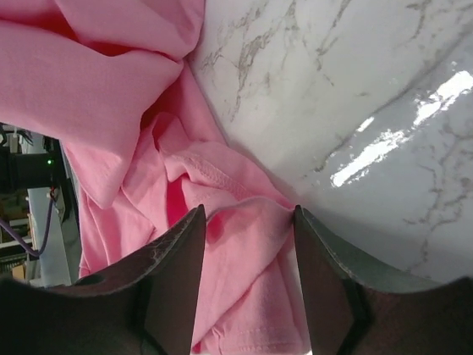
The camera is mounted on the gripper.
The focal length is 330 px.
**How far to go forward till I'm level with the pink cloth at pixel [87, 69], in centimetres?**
7.6

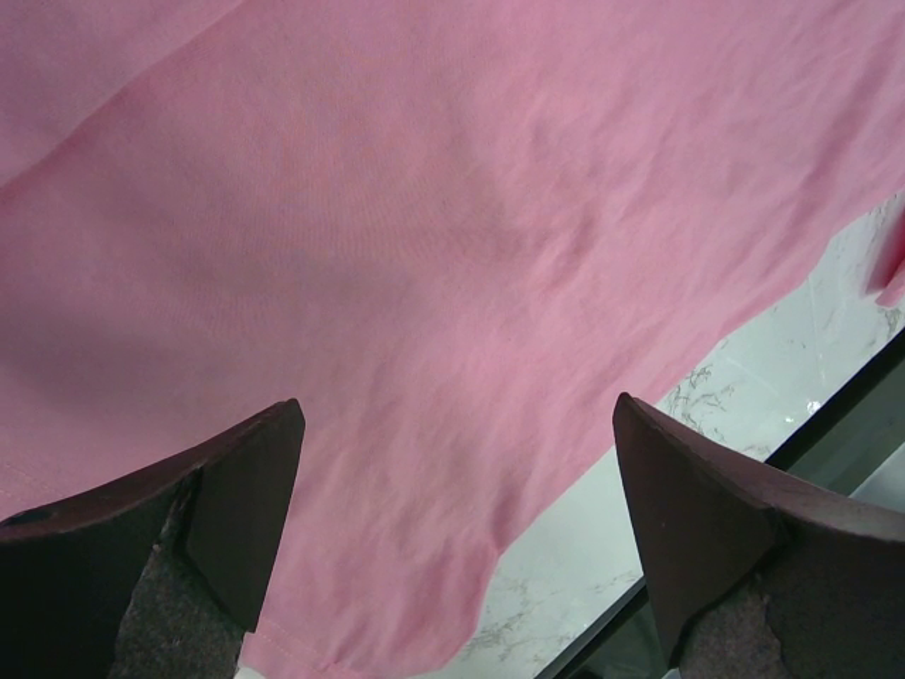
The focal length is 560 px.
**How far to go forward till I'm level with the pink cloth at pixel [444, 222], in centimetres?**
6.5

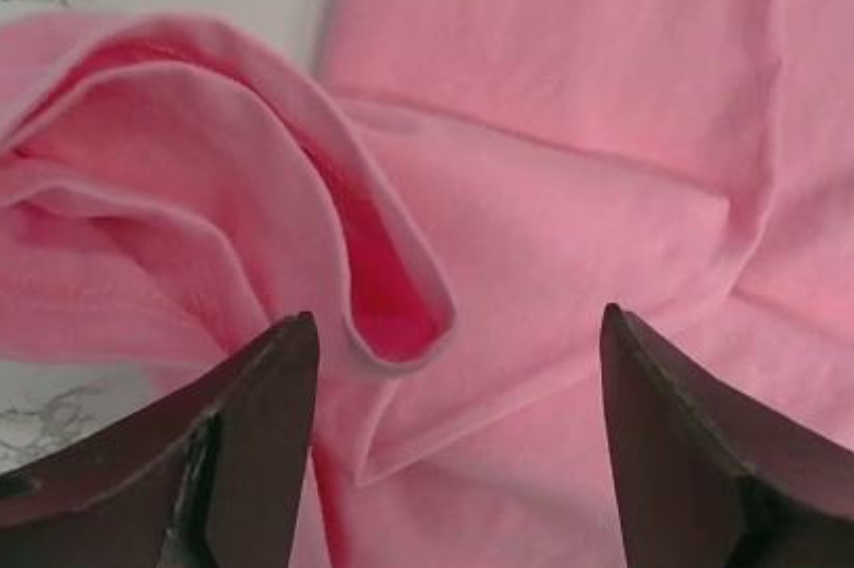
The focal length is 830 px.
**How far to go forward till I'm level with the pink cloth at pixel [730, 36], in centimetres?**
10.4

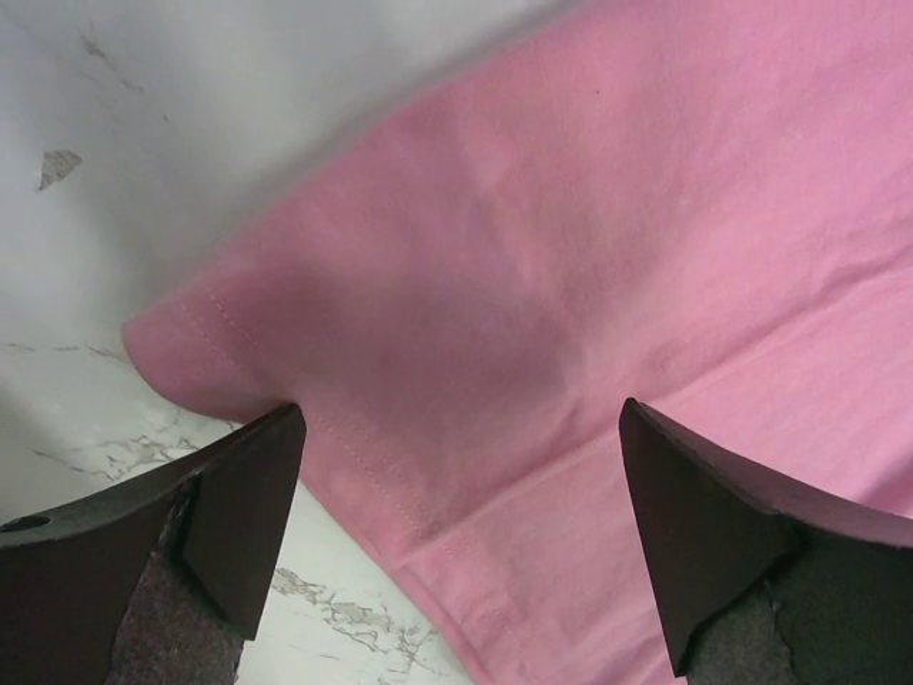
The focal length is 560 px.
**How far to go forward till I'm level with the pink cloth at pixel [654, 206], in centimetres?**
4.3

